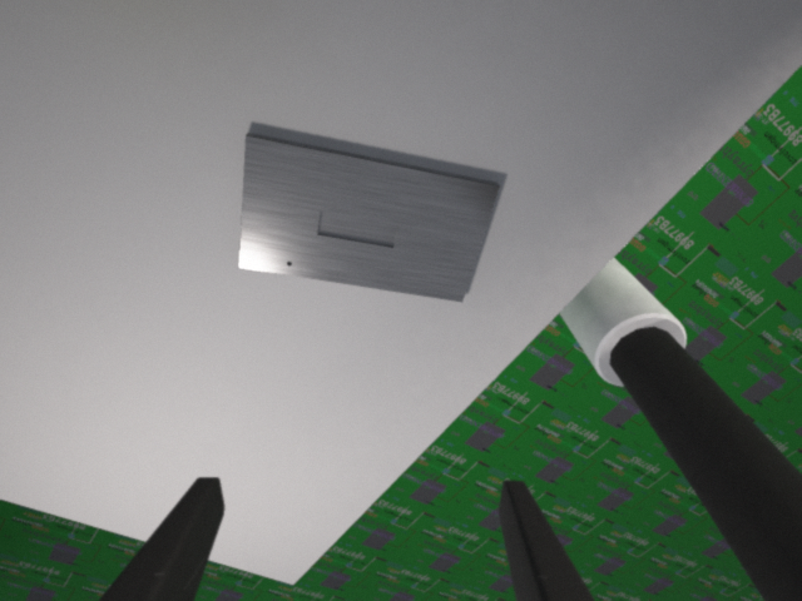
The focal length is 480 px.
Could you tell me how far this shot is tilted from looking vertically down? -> 31 deg
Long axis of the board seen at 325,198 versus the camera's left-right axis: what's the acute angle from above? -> 12 deg
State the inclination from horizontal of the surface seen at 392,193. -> 0 deg
